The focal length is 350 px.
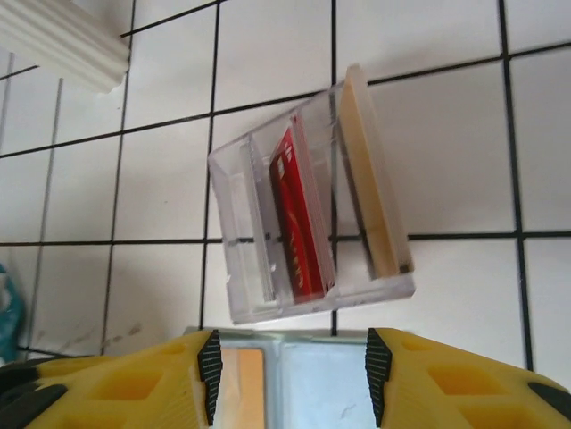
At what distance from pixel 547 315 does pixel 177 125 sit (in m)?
0.278

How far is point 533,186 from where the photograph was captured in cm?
18.2

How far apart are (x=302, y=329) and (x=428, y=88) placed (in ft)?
0.547

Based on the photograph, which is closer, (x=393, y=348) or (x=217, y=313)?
(x=393, y=348)

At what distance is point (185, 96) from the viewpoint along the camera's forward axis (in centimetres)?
29.2

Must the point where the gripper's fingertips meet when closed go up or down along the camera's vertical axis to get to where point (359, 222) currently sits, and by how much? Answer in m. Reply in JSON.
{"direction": "up", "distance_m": 0.032}

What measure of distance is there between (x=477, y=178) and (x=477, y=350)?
9.2cm

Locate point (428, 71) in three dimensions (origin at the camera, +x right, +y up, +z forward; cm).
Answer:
(8.7, 8.9, 21.3)

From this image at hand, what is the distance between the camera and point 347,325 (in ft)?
0.695

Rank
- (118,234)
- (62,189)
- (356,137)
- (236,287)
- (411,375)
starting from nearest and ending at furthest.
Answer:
1. (411,375)
2. (356,137)
3. (236,287)
4. (118,234)
5. (62,189)

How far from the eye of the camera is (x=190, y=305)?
0.858 feet

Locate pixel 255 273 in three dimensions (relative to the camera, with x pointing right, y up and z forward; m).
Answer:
(-0.020, -0.038, 0.243)

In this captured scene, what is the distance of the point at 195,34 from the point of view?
11.70 inches

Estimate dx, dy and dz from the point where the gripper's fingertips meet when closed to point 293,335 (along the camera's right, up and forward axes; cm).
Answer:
(0.4, -4.0, 13.2)

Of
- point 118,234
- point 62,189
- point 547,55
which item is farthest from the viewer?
point 62,189

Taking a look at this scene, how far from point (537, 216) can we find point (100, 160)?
34.0 cm

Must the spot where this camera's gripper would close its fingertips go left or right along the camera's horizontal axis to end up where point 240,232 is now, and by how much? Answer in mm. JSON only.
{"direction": "left", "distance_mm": 34}

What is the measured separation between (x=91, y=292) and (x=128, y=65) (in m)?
0.209

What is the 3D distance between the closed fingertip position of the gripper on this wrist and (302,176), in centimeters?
9.6

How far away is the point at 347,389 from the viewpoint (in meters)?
0.204

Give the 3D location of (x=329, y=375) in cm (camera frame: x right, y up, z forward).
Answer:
(2.6, -9.3, 20.8)

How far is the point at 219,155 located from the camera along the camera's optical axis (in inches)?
10.62

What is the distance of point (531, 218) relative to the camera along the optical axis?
18.1 centimetres

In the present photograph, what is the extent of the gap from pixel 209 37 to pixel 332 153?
0.506 feet

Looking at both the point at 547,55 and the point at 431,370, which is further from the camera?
the point at 547,55

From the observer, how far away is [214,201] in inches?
10.46
